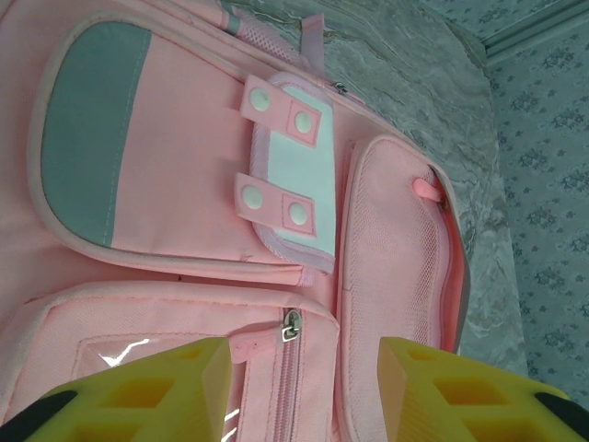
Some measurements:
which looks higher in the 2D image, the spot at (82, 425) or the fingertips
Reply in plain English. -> In the 2D image, the fingertips appear higher than the spot at (82, 425).
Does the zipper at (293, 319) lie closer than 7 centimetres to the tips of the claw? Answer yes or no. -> No
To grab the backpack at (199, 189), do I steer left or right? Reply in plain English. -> The backpack at (199, 189) lies to the gripper's left.
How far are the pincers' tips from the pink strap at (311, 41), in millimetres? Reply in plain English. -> The gap between the jaw tips and the pink strap at (311, 41) is about 401 millimetres.
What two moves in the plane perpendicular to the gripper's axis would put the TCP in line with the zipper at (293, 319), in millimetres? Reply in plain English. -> To center the zipper at (293, 319) on the tool axis, the gripper moves 5 millimetres left and 60 millimetres down.
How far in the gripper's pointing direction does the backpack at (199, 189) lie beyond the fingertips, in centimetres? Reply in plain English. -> The approach-axis offset between the TCP and the backpack at (199, 189) is 9.9 centimetres.
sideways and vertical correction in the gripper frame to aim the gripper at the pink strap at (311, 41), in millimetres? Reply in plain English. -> In the gripper frame, pointing the fingers straight at the pink strap at (311, 41) calls for a shift of 8 millimetres right and 80 millimetres up.
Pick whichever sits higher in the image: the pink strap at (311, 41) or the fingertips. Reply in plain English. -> In the image, the pink strap at (311, 41) appears higher than the fingertips.
